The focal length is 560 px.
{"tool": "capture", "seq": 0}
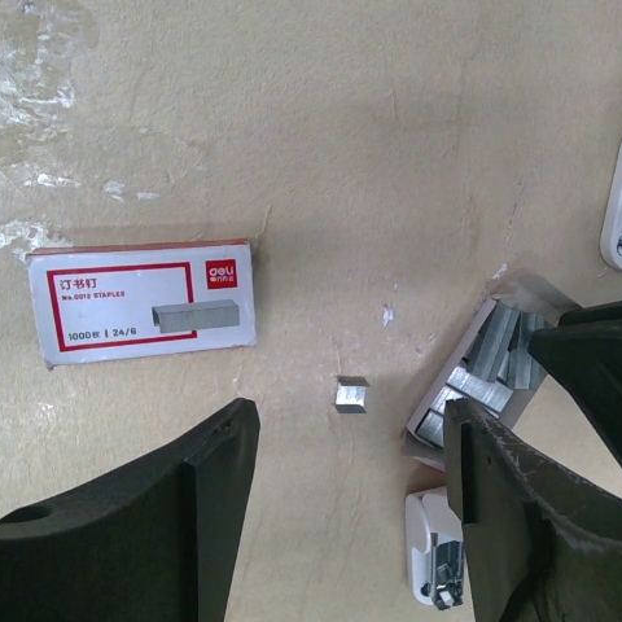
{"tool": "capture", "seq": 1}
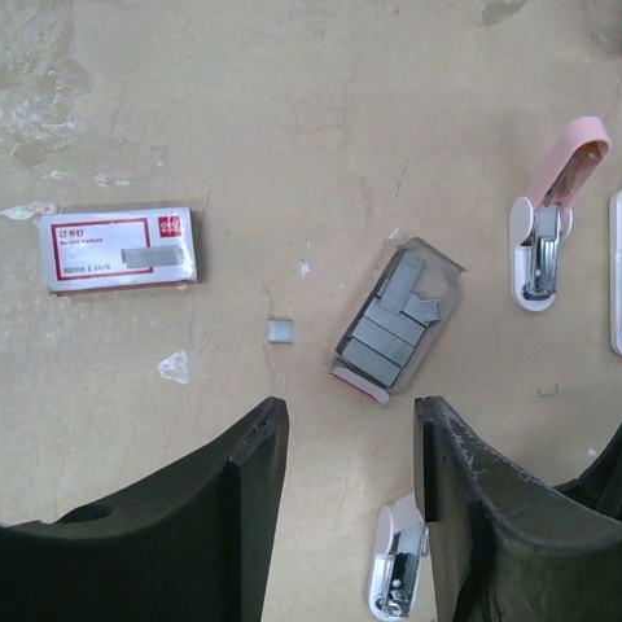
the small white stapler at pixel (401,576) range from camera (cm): 30.4
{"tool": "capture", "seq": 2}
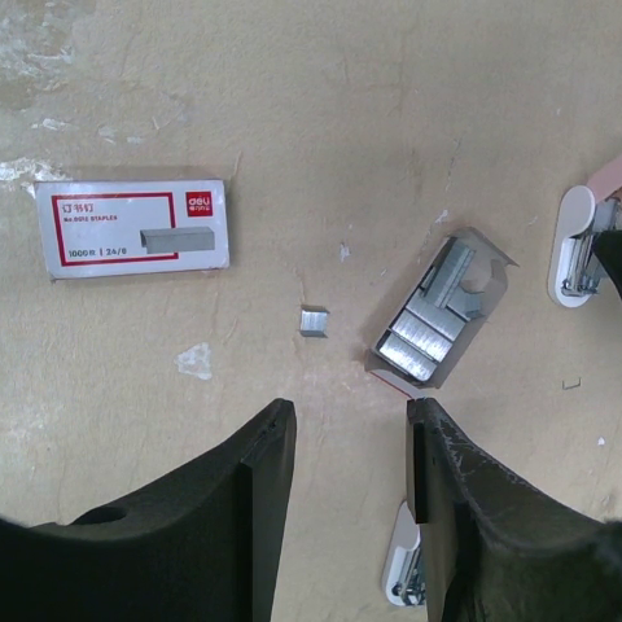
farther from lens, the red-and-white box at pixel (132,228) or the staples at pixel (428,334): staples
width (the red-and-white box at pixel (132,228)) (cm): 3.6
